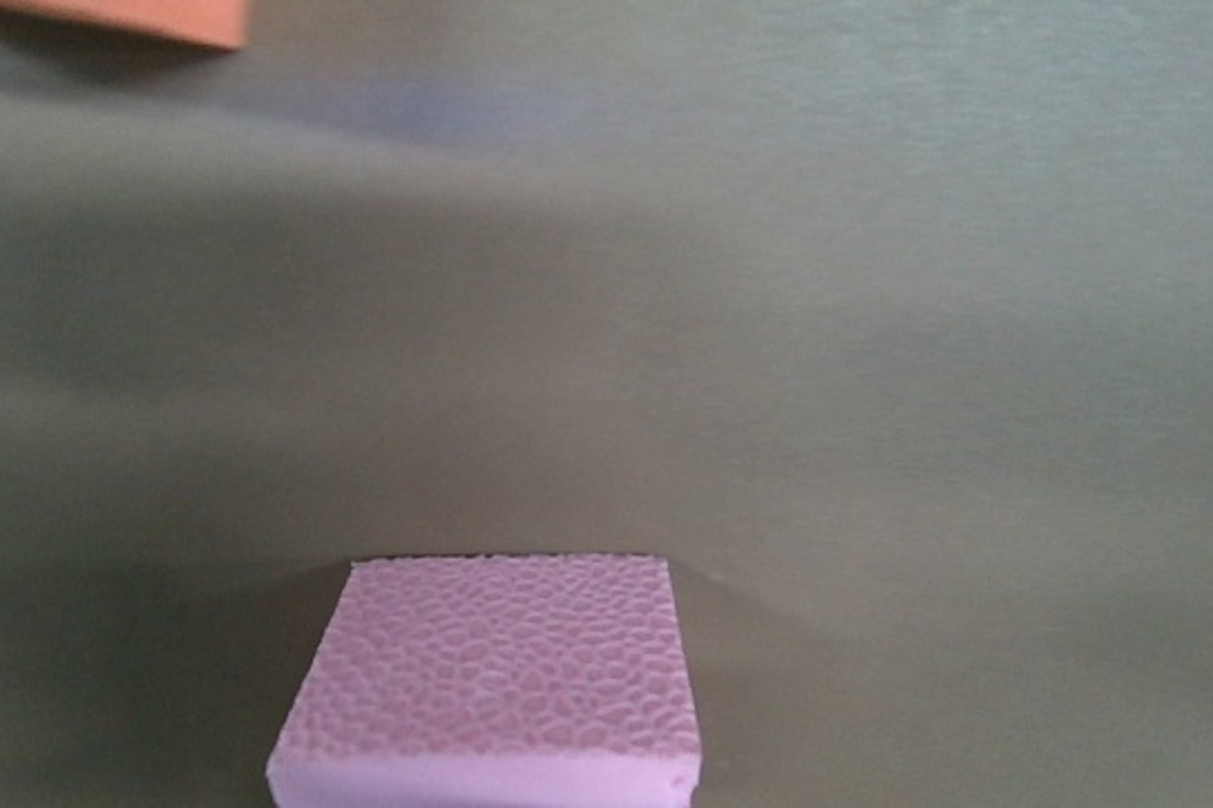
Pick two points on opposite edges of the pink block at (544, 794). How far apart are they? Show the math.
Real span ≈ 5.6 cm
Endpoints: (276, 797), (691, 793)
Span in pixels = √((691 − 276)² + (797 − 793)²) = 415 px
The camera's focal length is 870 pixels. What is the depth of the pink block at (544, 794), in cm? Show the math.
Depth = focal length × real span ÷ span in pixels = 870 × 5.6 ÷ 415 = 11.7 cm
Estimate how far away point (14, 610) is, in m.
0.171
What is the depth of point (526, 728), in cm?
11.9
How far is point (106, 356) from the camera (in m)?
0.151
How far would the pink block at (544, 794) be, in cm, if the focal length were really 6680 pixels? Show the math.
Depth = focal length × real span ÷ span in pixels = 6680 × 5.6 ÷ 415 = 90.1 cm
